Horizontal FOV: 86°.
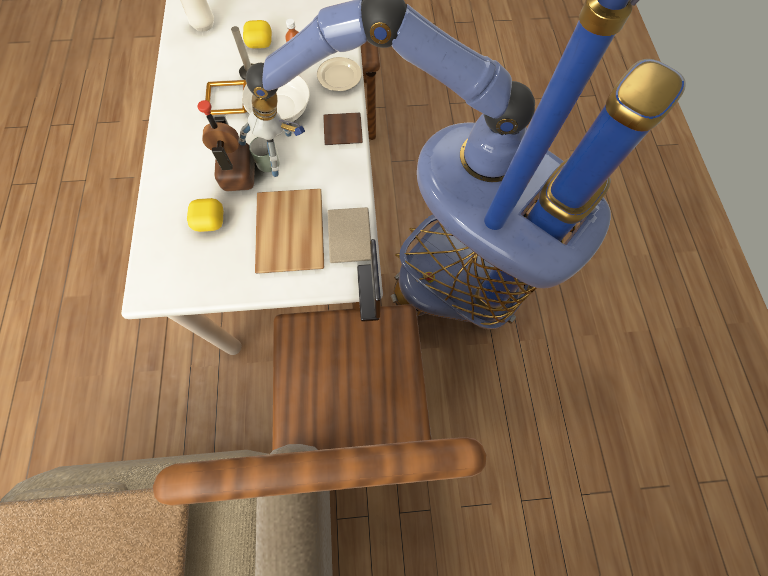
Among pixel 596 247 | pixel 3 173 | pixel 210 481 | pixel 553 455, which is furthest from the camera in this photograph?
pixel 3 173

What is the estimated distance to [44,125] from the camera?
2.217 m

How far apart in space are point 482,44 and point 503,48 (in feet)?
0.417

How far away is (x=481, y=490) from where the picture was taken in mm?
1628

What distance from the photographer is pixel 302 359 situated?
1.313 metres

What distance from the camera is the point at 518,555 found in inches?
61.10

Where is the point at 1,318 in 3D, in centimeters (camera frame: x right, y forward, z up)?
(-170.1, 184.1, -13.6)

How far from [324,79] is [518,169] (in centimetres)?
87.0

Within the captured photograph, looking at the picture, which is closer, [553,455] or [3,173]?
[553,455]

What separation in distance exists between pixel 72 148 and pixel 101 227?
534 millimetres

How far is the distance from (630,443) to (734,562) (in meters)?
0.518

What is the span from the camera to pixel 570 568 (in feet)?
5.052

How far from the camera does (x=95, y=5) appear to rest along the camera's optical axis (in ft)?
8.348

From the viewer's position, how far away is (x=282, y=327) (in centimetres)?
134.9

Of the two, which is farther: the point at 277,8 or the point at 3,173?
the point at 3,173

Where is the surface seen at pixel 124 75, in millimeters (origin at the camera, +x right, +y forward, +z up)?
(-1473, 2350, 1207)

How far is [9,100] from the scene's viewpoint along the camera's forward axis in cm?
227.3

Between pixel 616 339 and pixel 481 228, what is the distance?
120.9cm

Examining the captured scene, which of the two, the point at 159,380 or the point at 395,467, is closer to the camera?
the point at 395,467

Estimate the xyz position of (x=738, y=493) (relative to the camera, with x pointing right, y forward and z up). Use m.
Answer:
(1.404, 1.639, -0.814)

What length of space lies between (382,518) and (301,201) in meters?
1.221

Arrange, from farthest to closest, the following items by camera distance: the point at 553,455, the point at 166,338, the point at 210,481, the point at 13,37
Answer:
the point at 13,37 > the point at 166,338 > the point at 553,455 > the point at 210,481

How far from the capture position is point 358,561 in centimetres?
153.7
